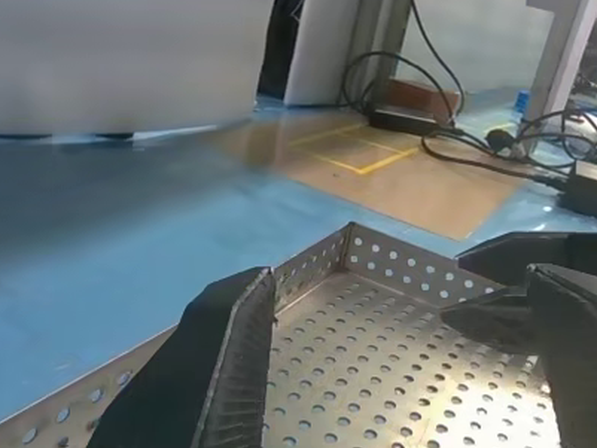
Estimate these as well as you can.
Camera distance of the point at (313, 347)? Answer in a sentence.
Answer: It's roughly 13.3 in from the lens.
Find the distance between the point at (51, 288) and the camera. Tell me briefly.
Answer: Depth: 13.8 in.
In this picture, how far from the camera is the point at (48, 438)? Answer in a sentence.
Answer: The depth is 8.8 in.
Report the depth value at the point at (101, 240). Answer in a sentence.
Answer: The camera is 16.5 in from the point at (101, 240).
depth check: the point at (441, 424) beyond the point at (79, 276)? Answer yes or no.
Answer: no
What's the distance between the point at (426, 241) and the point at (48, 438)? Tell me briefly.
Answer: Around 14.7 in.
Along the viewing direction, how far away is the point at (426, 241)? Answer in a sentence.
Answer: The point at (426, 241) sits about 20.7 in away.
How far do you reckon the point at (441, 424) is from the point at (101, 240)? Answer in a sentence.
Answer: I'd say 10.2 in.
